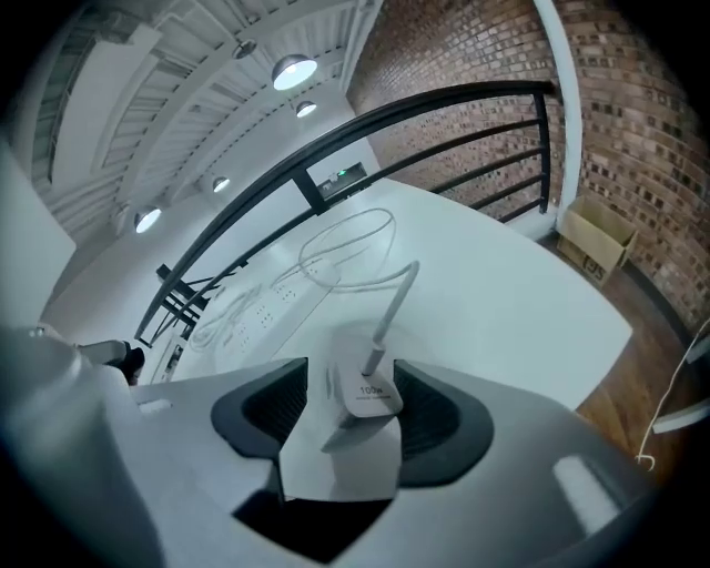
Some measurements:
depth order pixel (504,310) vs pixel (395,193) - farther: Pixel (395,193).
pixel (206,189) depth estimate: 399 cm.
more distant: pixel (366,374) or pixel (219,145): Pixel (219,145).
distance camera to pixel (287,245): 46 cm.
